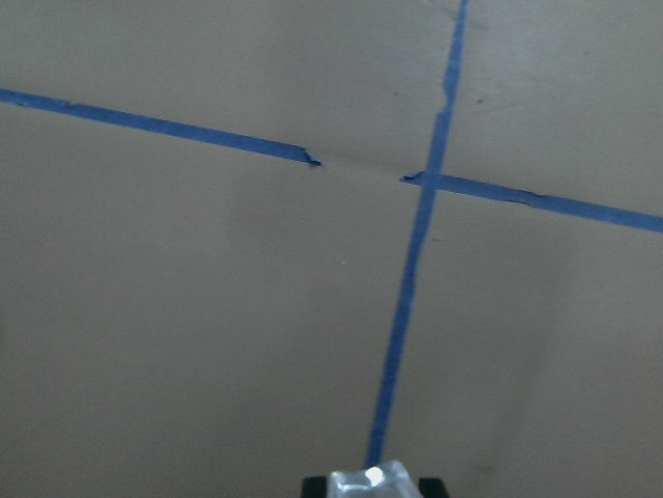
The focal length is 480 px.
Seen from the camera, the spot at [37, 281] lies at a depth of 335 millimeters.
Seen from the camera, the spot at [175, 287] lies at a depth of 325 millimeters.
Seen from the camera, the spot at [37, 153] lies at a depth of 342 millimeters.
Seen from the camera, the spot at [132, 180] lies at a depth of 334 millimeters.
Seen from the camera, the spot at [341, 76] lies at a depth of 324 millimeters.
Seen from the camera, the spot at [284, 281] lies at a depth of 318 millimeters.
